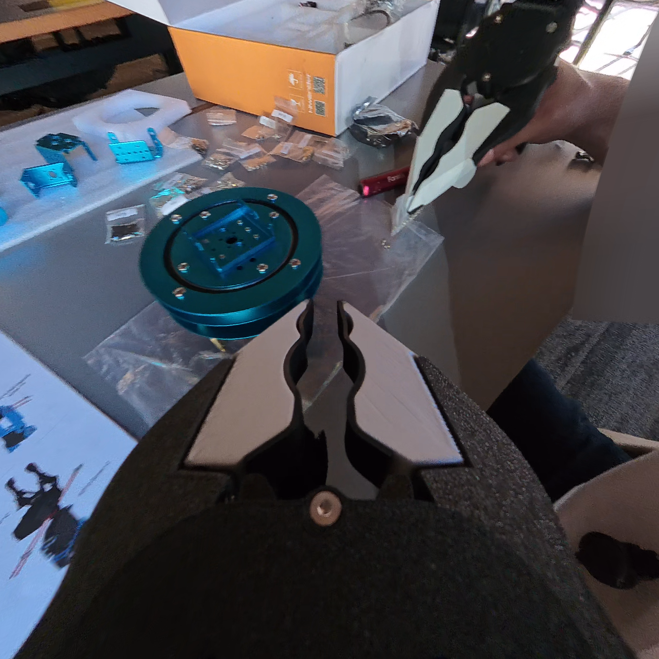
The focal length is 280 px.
1. Estimate depth: the small bag located at x=401, y=214. (Unit: millimeters)
278 millimeters
2. If I'm looking through this camera, how far away is the spot at x=230, y=325, in millimeters?
165 millimeters
3. How far back from the lens is the printed sheet located at x=43, y=463, in millimeters?
186 millimeters
